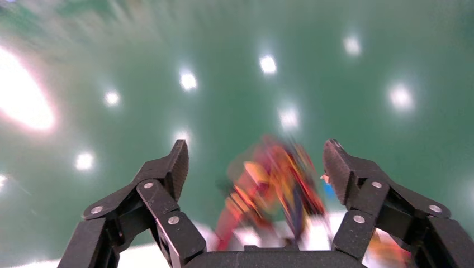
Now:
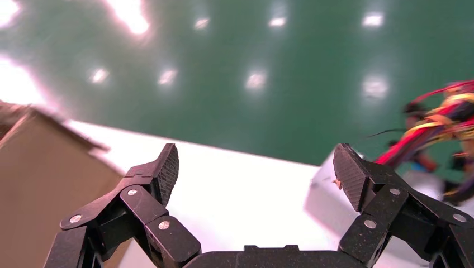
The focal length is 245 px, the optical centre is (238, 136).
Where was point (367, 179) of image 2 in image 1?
on the gripper
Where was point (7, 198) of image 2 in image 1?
out of view
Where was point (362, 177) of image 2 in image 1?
on the gripper
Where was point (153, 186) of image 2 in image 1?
on the gripper
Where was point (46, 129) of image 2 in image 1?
out of view
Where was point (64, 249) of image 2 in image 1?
on the gripper
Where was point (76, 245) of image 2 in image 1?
on the gripper
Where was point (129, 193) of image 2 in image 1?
on the gripper
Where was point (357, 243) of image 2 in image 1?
on the gripper
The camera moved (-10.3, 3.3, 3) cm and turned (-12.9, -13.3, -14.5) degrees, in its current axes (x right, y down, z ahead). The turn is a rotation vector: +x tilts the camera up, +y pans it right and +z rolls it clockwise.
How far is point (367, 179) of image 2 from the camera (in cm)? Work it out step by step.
Same point in image 1: it moves with the camera, so can't triangulate
Depth ≈ 11.0 cm
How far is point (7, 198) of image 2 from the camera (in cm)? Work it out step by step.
Same point in image 1: out of view, so can't triangulate
Depth ≈ 25.4 cm
